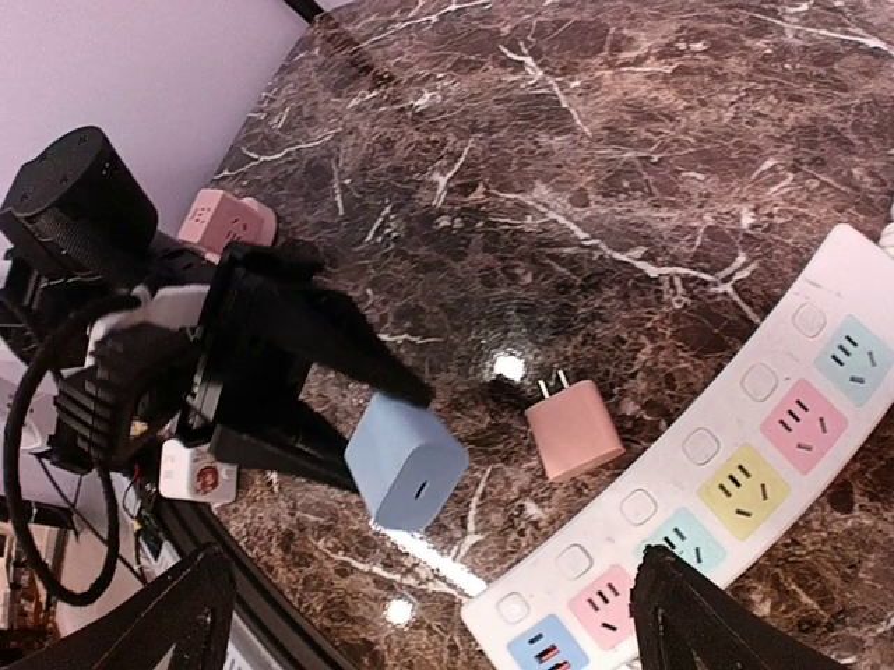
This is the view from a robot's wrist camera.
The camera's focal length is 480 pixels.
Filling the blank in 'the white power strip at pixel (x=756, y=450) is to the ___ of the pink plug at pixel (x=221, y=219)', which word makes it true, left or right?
right

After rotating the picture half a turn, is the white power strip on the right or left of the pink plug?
left

